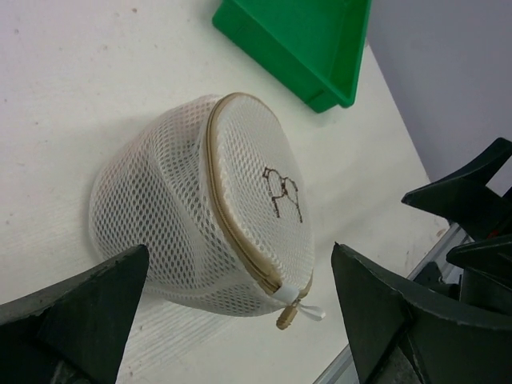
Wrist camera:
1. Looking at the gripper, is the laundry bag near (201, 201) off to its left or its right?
left
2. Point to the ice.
not in this picture
